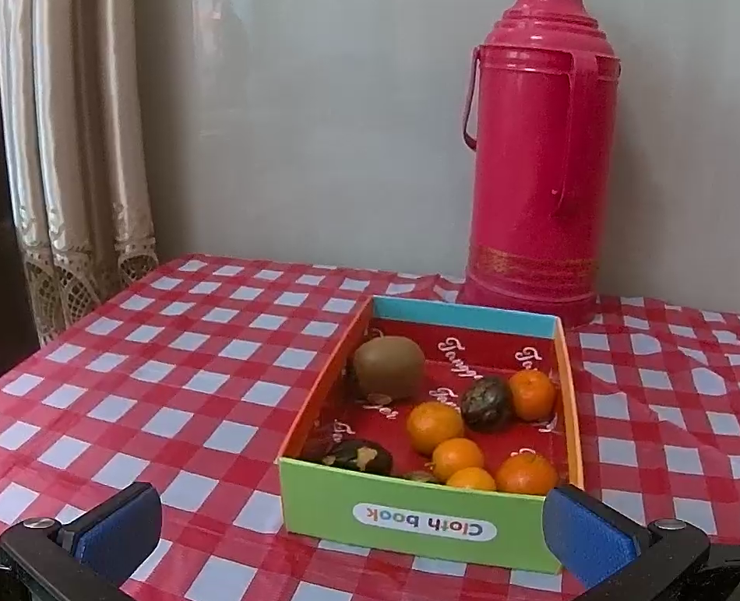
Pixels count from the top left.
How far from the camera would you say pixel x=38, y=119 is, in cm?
The z-distance from the camera to pixel x=38, y=119 is 65 centimetres.
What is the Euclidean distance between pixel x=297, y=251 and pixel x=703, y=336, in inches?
The real-world distance between pixel x=297, y=251 and pixel x=703, y=336 is approximately 21 inches.
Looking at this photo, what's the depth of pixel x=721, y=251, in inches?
The distance from the camera to pixel x=721, y=251 is 25 inches.
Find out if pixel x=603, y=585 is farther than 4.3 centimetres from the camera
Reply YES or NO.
YES.
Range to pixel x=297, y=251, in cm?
The z-distance from the camera to pixel x=297, y=251 is 79 centimetres.
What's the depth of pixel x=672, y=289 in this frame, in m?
The range from the camera to pixel x=672, y=289 is 0.67 metres.
